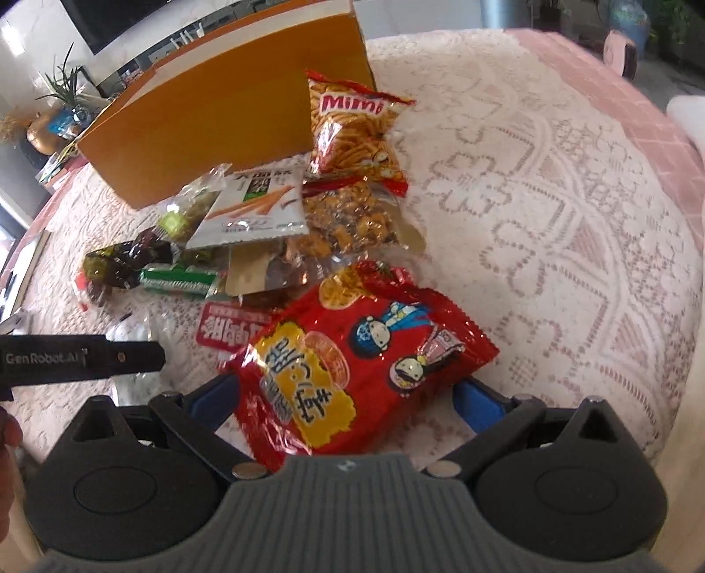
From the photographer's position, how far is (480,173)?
216mm

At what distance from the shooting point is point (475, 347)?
5.53 inches

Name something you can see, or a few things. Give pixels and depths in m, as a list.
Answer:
- red packet (353,357): 0.146 m

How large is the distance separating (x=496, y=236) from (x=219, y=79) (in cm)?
23.0

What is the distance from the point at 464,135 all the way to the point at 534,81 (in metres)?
0.16

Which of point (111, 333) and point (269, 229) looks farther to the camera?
point (111, 333)

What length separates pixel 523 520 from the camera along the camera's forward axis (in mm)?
41

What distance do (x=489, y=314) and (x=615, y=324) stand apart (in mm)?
78

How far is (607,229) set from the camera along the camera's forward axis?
0.17 meters

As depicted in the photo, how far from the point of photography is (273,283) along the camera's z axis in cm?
18.3

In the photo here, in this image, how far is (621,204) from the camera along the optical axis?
0.17 m

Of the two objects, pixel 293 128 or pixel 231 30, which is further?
pixel 231 30

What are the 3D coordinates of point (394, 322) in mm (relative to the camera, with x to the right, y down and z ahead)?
(20, 11, 149)

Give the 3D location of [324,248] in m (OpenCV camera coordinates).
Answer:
(-0.014, -0.026, 0.180)

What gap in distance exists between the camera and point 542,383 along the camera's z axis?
139 mm

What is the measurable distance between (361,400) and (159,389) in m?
0.14

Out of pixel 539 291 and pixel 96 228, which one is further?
pixel 96 228

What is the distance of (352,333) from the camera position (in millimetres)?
152
